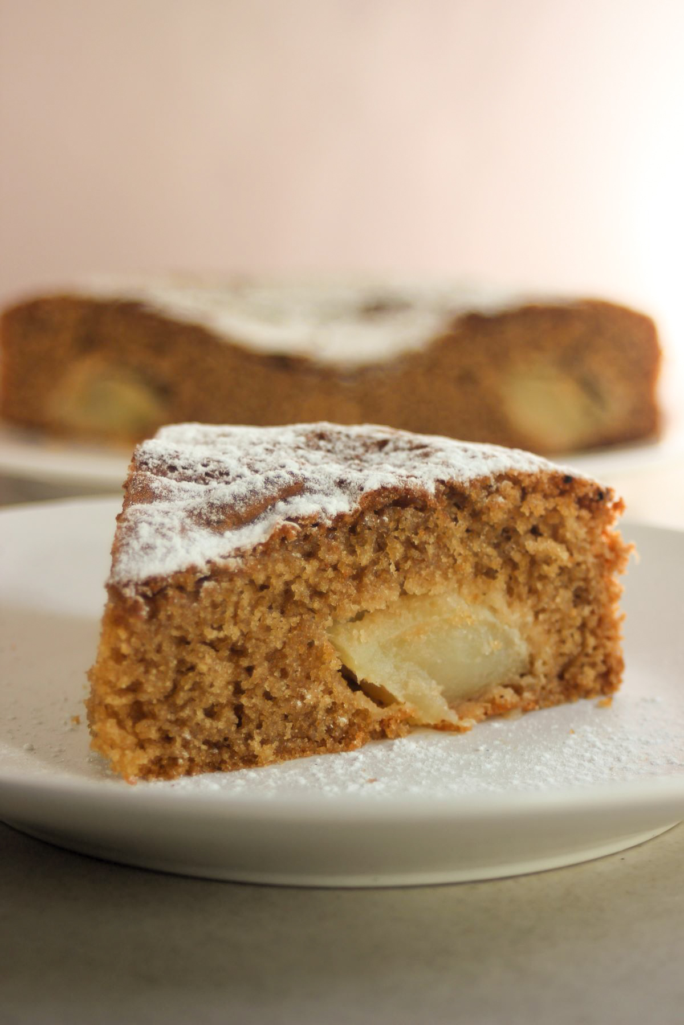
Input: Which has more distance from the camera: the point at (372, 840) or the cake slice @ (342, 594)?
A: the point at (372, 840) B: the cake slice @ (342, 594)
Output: B
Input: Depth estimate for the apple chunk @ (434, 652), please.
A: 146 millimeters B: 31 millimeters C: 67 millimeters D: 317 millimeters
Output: D
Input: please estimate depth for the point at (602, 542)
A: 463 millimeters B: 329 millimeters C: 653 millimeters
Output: B
